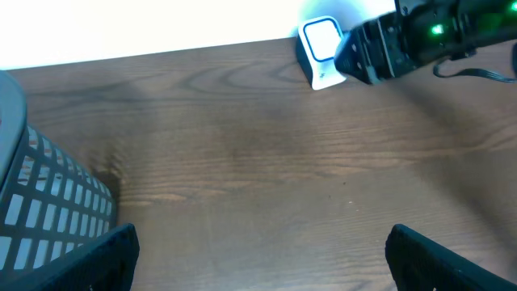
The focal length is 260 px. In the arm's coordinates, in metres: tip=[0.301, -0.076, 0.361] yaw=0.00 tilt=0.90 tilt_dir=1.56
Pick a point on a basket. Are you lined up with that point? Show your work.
Basket: pixel (58, 211)
Going straight down, the gripper lands at: (253, 262)
Offset right in the picture ≈ -0.218 m
Offset up in the picture ≈ 0.045 m
Picture right, in the arm's axes = (cos(yaw), sin(yaw)) = (cos(0.00), sin(0.00)) = (1.000, 0.000)
Picture up, in the arm's axes = (-sin(yaw), cos(yaw)) = (0.000, 1.000)
Move = offset right * picture right + offset up * picture up = -0.218 * (1.000, 0.000) + 0.045 * (0.000, 1.000) = (-0.218, 0.045) m
New position = tip + move = (0.301, -0.076) + (-0.218, 0.045) = (0.083, -0.031) m
Distance to move = sqrt((-0.218)^2 + 0.045^2) = 0.223 m
Lined up (within 0.02 m)? 0.223 >= 0.02, so no
